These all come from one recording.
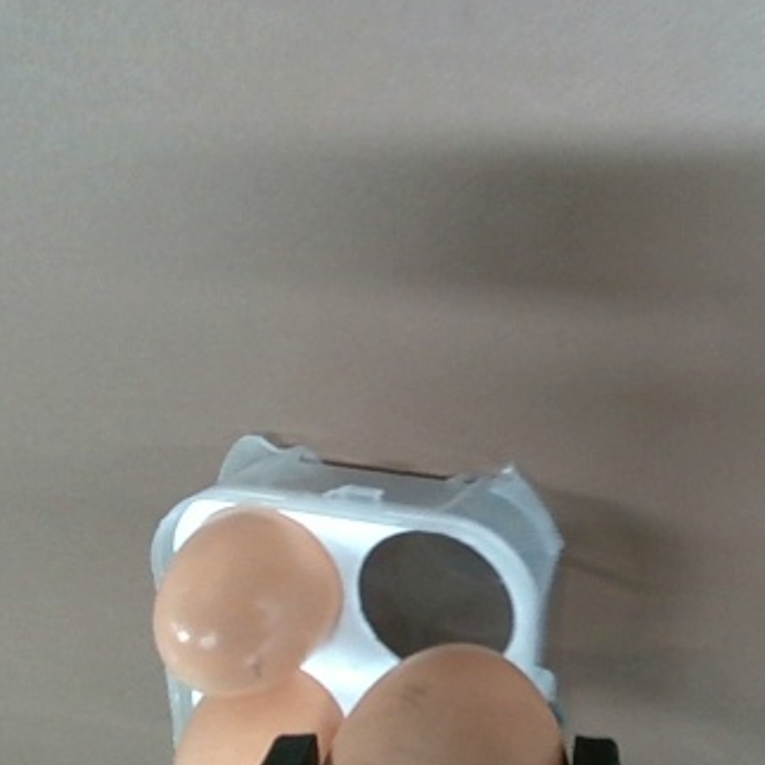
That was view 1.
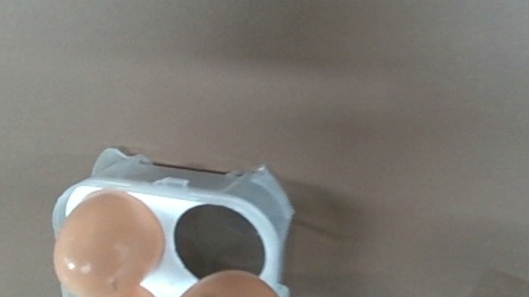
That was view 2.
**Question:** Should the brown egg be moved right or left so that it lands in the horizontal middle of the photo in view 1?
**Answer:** Right

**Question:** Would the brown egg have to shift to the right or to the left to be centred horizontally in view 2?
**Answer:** Right

